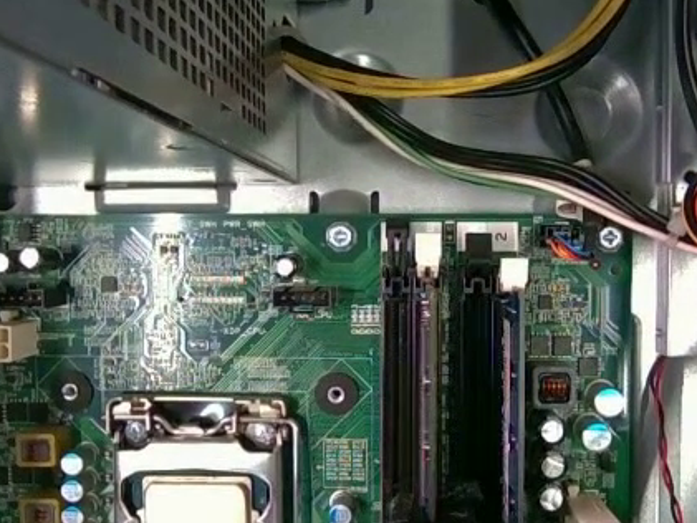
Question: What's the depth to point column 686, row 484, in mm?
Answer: Its depth is about 185 millimeters.

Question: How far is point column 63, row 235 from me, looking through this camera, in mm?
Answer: Depth: 188 millimeters.

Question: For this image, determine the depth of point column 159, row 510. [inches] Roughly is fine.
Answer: That's 7 inches.

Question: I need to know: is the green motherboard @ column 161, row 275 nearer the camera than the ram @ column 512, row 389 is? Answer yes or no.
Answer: No

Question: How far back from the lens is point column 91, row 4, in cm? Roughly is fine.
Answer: Point column 91, row 4 sits about 7 centimeters away.

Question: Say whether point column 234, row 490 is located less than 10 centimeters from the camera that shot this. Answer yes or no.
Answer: No

